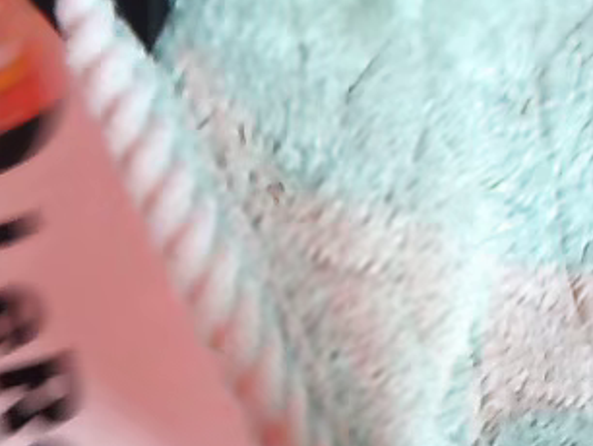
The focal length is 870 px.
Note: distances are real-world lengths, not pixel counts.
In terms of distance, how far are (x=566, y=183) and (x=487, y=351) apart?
0.038 m

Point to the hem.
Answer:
(185,222)

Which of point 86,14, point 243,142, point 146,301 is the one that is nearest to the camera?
point 86,14

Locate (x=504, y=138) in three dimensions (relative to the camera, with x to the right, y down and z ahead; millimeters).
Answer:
(41, -17, 174)

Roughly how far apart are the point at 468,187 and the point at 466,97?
1.8 cm

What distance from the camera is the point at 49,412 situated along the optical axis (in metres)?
0.205

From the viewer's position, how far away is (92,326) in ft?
0.670

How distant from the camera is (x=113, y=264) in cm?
20.4

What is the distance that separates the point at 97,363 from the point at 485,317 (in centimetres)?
9.1

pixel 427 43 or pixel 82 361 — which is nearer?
pixel 427 43

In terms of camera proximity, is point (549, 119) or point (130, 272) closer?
point (549, 119)

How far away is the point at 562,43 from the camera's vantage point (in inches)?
6.89

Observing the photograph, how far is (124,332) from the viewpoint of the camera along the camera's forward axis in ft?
0.662

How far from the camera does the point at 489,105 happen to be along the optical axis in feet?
0.575

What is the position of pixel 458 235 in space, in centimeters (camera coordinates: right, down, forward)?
(3.1, 0.2, 16.7)

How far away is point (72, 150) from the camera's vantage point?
0.690ft

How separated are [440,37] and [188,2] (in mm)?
48

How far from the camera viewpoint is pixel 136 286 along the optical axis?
0.663ft
